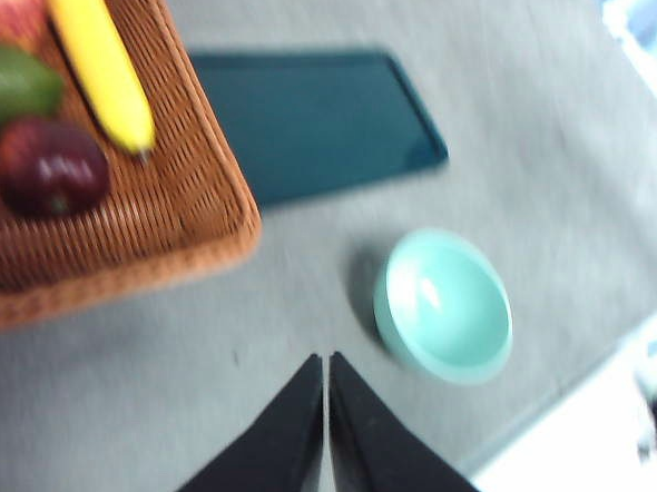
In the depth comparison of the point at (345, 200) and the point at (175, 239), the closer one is the point at (175, 239).
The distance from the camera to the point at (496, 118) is 63.5cm.
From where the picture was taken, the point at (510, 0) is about 78.9cm away.
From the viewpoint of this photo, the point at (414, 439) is 8.3cm away.
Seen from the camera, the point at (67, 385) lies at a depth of 30.6cm.
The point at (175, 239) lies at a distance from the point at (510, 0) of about 68.8cm.
